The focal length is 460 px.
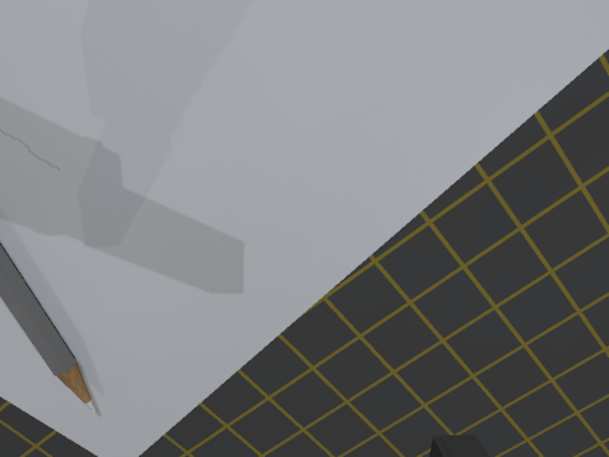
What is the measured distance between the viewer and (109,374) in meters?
0.149

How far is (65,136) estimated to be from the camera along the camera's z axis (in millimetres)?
116

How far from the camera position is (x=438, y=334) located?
16.0cm

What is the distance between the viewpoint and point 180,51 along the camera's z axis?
0.113 metres

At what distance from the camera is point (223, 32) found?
113mm

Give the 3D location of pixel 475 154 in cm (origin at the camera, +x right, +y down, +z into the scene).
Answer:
(4.7, -2.1, 13.6)

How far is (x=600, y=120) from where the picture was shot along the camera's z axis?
137 millimetres

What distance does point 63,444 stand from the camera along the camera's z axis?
0.520 feet

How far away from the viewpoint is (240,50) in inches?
4.53

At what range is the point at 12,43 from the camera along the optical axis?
10.6 centimetres

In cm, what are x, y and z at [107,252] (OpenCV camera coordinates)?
(-6.0, 0.7, 13.1)

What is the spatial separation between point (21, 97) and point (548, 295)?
0.553 feet

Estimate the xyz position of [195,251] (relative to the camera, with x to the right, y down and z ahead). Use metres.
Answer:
(-0.034, 0.007, 0.135)
